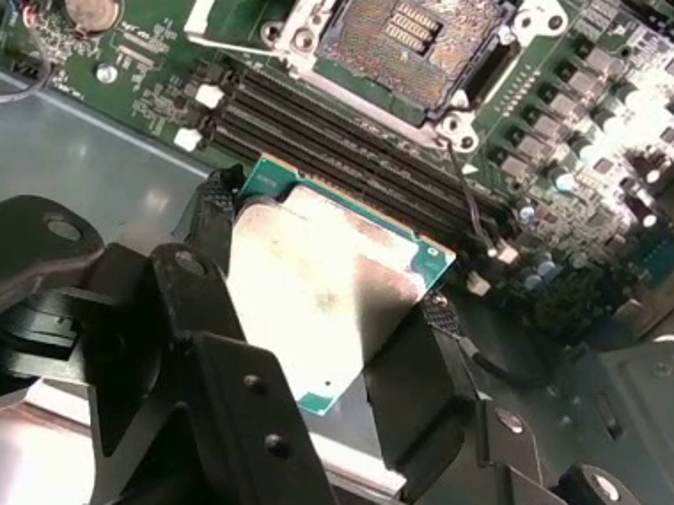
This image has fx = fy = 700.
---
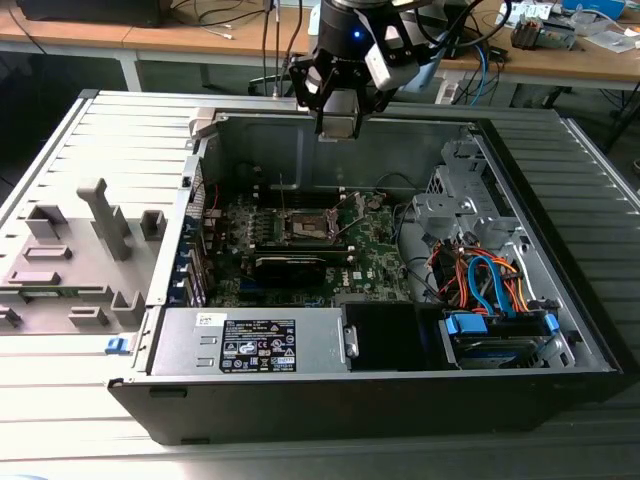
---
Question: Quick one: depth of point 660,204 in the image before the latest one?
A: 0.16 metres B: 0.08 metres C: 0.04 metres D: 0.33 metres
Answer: D

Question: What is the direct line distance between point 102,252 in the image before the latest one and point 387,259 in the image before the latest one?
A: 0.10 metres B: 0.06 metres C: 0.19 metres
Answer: B

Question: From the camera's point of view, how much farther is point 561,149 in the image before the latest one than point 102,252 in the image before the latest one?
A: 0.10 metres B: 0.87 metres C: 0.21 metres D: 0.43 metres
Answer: C

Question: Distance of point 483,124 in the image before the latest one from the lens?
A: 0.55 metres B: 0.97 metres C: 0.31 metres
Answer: C

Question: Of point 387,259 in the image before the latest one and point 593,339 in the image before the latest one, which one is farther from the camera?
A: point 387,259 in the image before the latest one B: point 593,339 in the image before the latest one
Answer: B

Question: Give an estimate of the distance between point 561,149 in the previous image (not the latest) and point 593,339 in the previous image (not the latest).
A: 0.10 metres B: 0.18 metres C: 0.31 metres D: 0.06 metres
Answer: A

